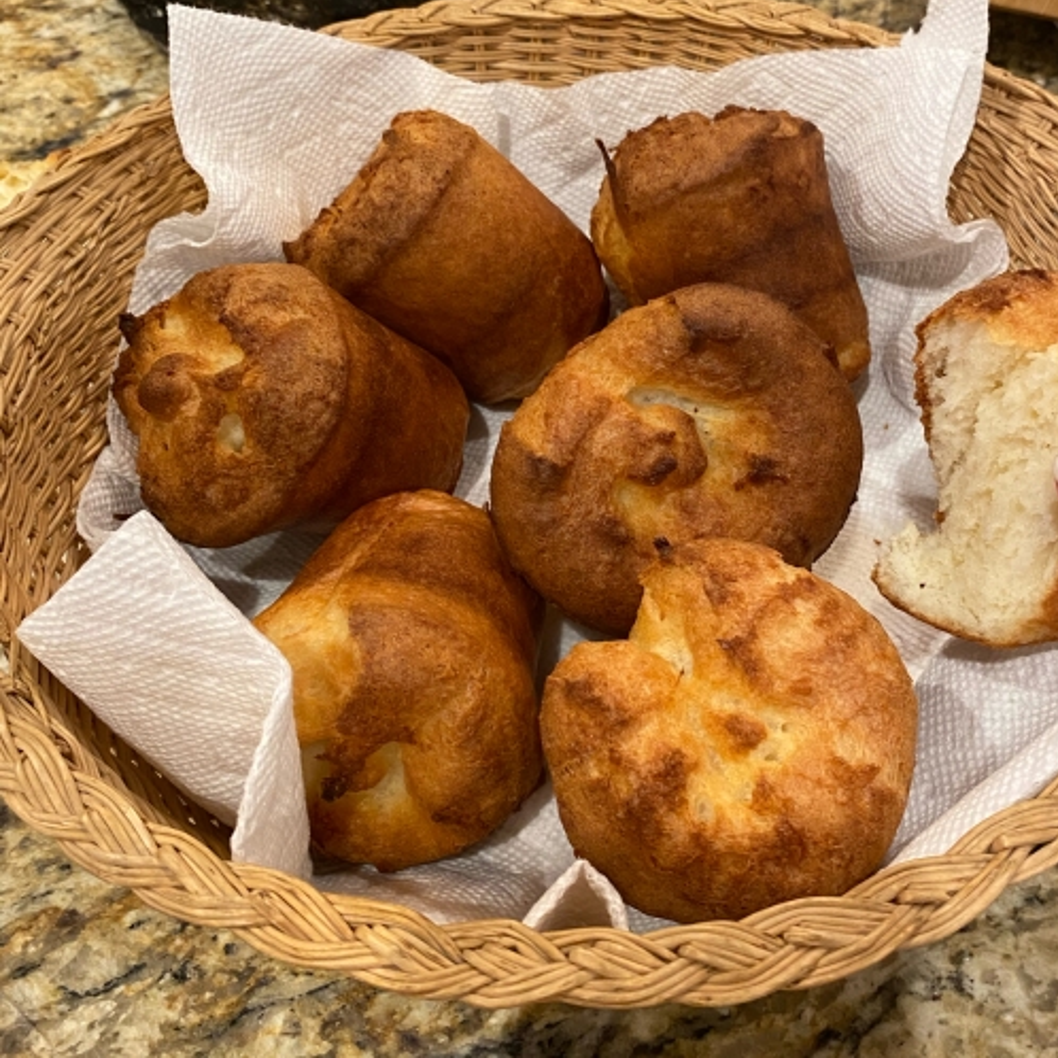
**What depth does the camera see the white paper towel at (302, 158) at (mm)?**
423 mm.

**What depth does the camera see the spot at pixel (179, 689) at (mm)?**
326 mm.

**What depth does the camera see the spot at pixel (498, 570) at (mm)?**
367 mm.

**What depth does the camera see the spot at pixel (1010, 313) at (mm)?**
345 mm.

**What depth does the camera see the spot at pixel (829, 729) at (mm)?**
310 mm.

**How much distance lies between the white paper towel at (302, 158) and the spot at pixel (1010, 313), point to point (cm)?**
17.8 cm.

